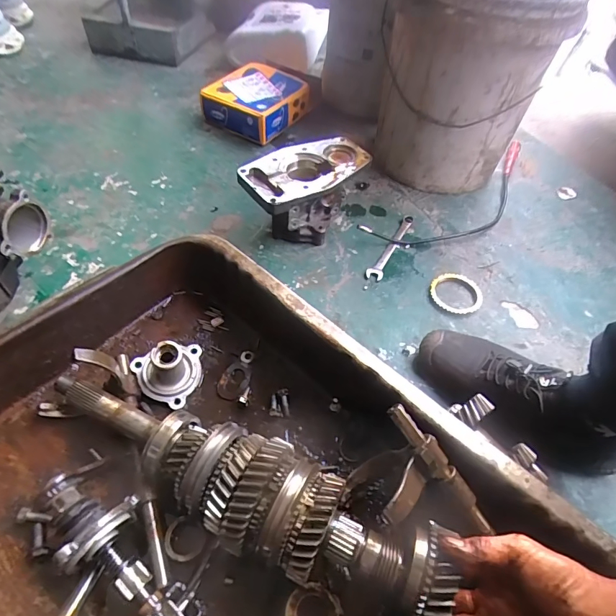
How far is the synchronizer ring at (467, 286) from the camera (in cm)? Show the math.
Opposite edges: (428, 293), (482, 293)
True span parallel to the image plane ≈ 8.4 cm
Apparent span = 482 − 428 = 54 px
Focal length ≈ 410 px
Depth = focal length × true span ÷ apparent span = 410 × 8.4 ÷ 54 = 63.8 cm
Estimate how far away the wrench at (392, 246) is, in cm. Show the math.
Opposite edges: (409, 216), (374, 280)
True span parallel to the image plane ≈ 12.4 cm
Apparent span = √((409 − 374)² + (280 − 216)²) = 73 px
Depth = focal length × true span ÷ apparent span = 410 × 12.4 ÷ 73 = 69.6 cm
